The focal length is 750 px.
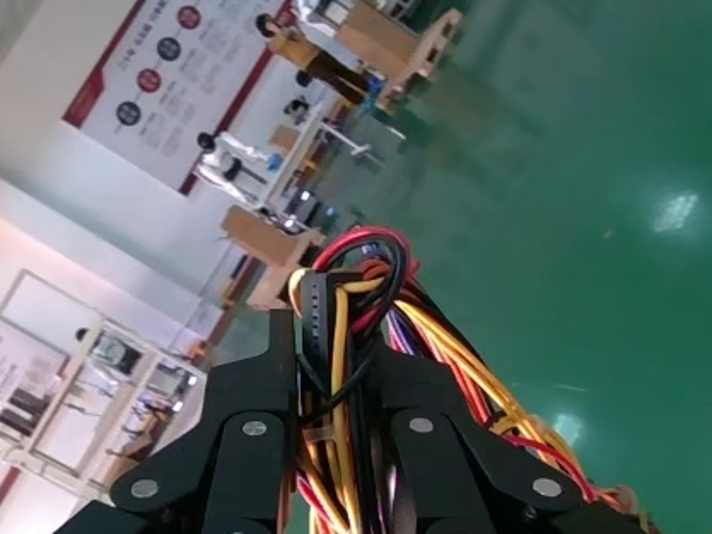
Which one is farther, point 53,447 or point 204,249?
point 204,249

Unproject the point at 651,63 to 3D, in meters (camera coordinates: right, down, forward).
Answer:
(1.187, -0.818, 3.228)

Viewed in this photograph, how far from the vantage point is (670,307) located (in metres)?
2.384

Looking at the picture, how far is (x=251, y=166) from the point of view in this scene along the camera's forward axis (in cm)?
773.9

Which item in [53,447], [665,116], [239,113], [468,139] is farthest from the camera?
[239,113]

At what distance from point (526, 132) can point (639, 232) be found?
138.3 cm

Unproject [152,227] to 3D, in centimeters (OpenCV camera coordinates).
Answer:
(-222.8, -42.5, 799.3)

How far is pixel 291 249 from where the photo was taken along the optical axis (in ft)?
23.613

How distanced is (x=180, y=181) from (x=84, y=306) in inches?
67.42

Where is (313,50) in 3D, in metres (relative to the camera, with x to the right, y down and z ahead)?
(-0.474, -2.255, 7.976)

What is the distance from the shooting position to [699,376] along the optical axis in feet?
6.985

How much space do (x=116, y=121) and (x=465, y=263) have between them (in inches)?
209.67

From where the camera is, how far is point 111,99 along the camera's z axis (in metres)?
7.875

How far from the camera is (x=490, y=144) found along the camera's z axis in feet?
14.242

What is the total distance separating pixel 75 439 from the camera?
713.5 centimetres

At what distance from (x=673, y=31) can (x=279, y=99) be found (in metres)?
5.570

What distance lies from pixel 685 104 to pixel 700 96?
0.065 meters

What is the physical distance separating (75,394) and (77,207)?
6.566 ft

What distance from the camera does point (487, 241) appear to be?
3736 mm

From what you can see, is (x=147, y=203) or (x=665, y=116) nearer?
(x=665, y=116)

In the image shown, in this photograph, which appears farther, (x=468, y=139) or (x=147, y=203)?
(x=147, y=203)

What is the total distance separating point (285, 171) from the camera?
25.115ft

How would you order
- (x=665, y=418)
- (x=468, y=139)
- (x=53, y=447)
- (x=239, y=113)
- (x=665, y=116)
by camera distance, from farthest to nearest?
1. (x=239, y=113)
2. (x=53, y=447)
3. (x=468, y=139)
4. (x=665, y=116)
5. (x=665, y=418)
